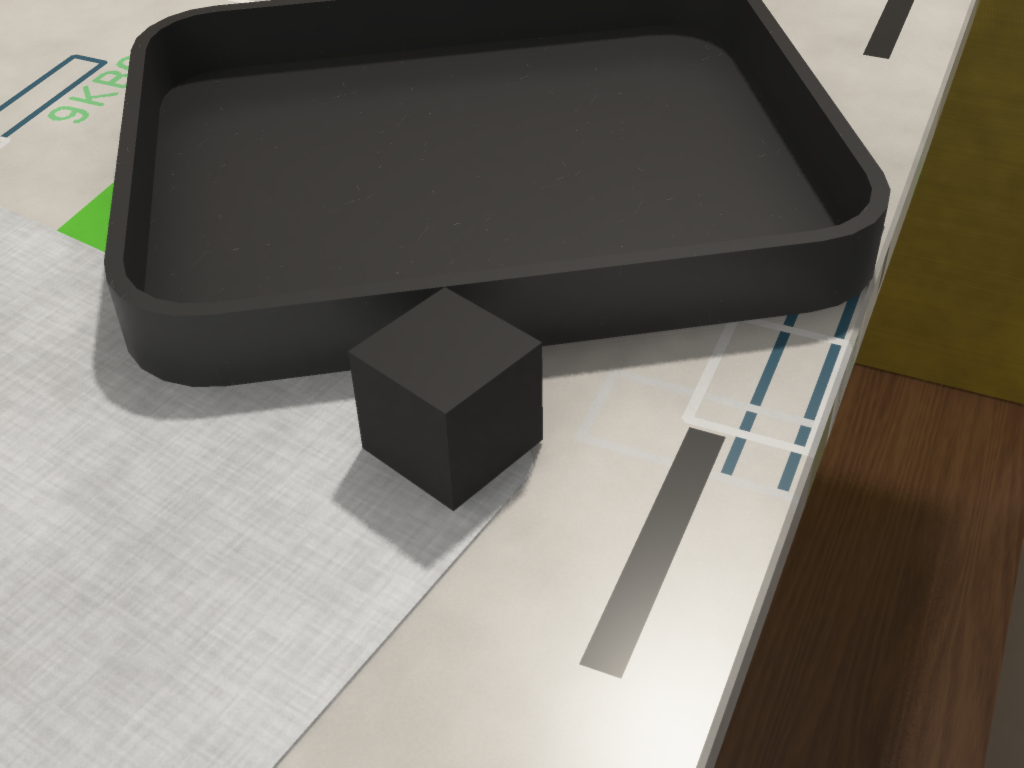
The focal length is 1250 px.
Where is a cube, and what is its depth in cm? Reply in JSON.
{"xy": [448, 396], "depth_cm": 37.4}
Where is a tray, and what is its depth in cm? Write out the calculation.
Position in the image: (472, 176)
Endpoints: (110, 209), (843, 117)
Apparent size = sqrt((843 - 110)**2 + (209 - 117)**2) = 739 px
Real size ~ 29.0 cm
Distance = focal length * real size / apparent size = 1250 * 29.0 / 739 = 49.1 cm
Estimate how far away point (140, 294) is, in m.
0.431
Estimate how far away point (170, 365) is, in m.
0.439
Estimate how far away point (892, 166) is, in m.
0.540
